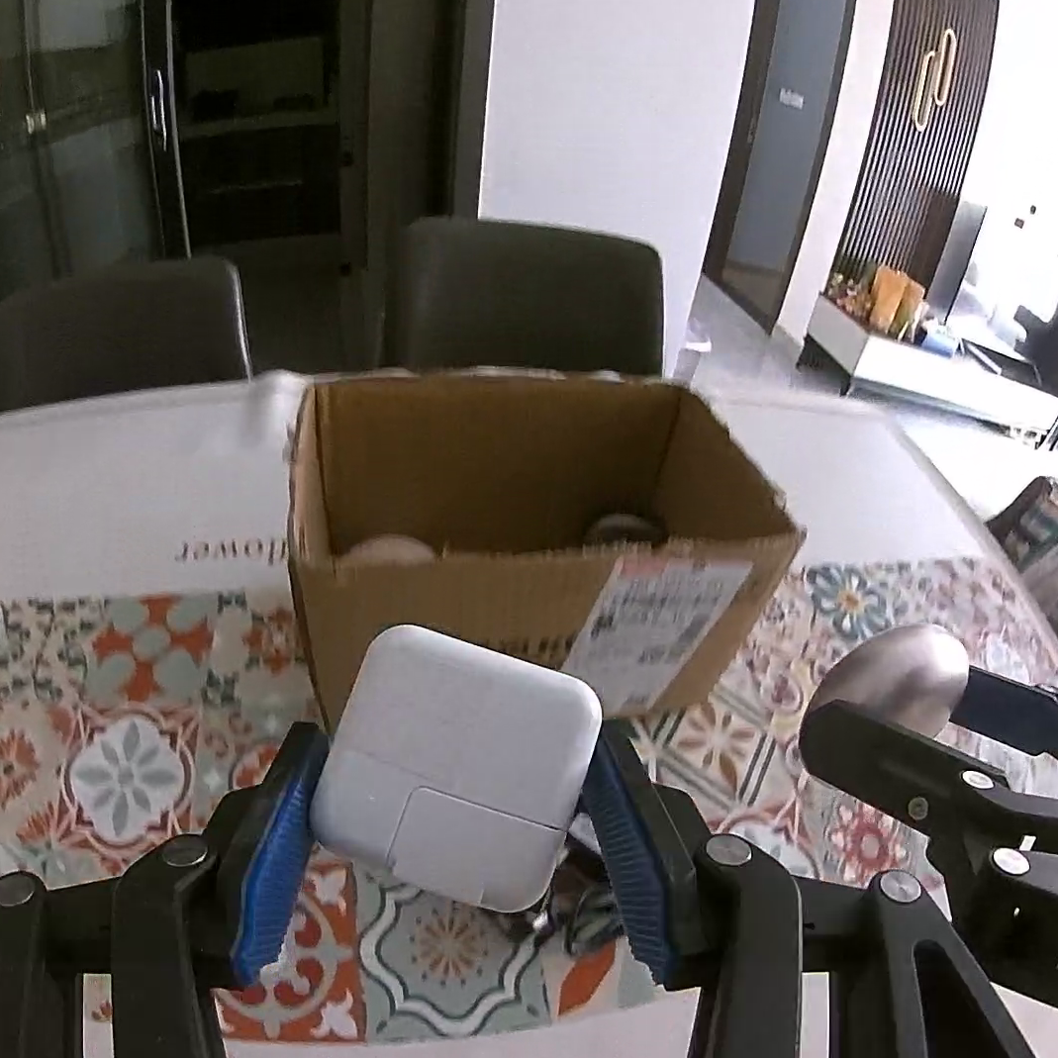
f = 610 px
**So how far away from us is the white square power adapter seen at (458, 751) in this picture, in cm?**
10.0 cm

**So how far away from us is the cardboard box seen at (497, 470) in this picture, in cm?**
38.3 cm

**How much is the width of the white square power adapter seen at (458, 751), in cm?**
4.3 cm

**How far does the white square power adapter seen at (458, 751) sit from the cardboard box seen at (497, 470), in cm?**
30.2 cm

